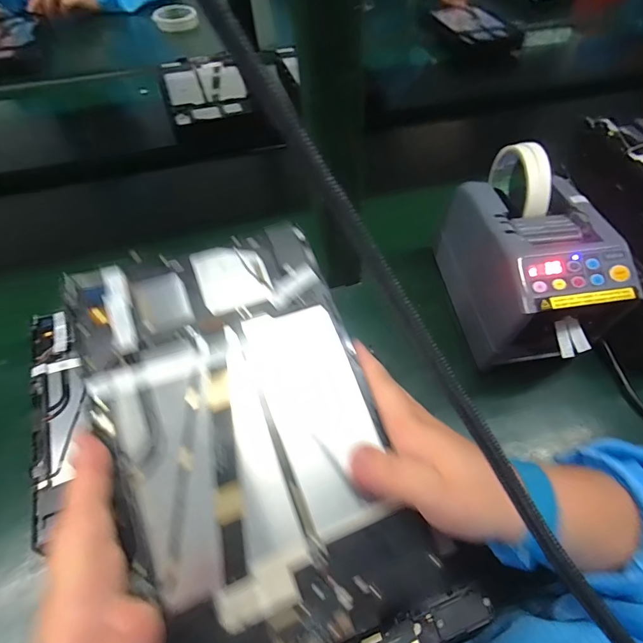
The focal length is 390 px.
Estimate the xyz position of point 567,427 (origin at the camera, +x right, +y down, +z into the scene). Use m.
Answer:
(0.245, 0.106, 0.351)

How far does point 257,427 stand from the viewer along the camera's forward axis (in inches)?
8.90

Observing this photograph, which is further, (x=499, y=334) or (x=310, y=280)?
(x=499, y=334)

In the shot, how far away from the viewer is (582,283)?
29.5 centimetres

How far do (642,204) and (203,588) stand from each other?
1.587ft

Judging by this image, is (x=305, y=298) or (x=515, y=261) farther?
(x=515, y=261)

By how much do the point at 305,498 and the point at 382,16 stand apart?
5.187ft

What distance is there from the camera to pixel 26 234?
2.294 ft

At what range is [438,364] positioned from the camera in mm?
103

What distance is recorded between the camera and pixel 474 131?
1.070 m

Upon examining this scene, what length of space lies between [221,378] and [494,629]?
0.845ft

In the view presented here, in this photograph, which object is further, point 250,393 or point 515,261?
point 515,261

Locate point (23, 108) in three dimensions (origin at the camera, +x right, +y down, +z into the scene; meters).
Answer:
(-0.776, -0.554, 1.209)

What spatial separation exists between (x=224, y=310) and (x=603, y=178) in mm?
427

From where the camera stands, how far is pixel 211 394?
234 mm

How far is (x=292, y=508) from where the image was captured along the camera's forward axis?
0.678 ft

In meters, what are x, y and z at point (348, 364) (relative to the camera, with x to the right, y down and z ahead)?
(0.019, 0.028, 0.242)

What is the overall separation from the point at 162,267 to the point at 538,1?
4.309ft

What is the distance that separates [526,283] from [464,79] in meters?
0.904

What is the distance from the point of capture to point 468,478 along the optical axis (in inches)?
7.34

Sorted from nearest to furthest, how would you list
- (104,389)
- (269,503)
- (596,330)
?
(269,503) < (104,389) < (596,330)

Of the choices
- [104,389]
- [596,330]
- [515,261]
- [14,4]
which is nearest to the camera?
[104,389]

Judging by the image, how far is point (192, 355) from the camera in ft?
0.794
